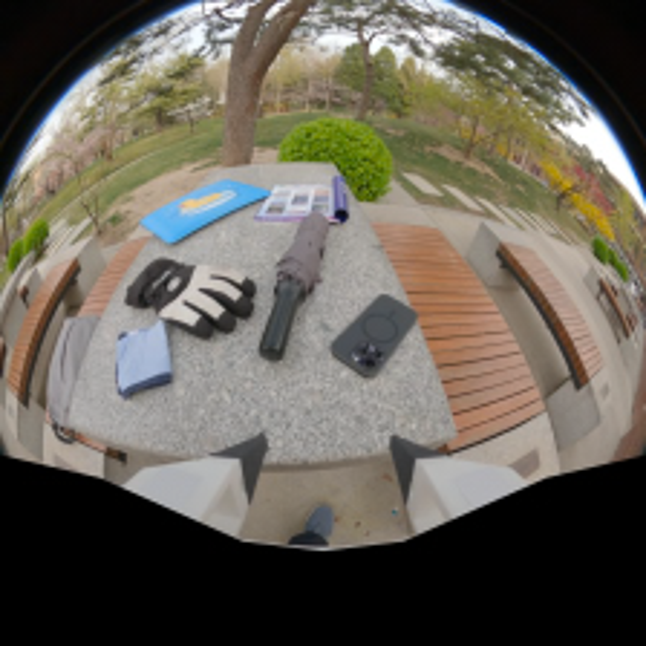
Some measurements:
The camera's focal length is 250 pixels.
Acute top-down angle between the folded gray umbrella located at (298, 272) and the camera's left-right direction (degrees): 78
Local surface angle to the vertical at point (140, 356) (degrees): 87
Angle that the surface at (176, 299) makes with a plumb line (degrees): 78
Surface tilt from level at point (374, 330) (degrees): 2
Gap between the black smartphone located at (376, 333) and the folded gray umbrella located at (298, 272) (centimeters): 5.5
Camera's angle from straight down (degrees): 41
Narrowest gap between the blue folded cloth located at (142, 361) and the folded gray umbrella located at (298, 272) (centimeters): 12.3
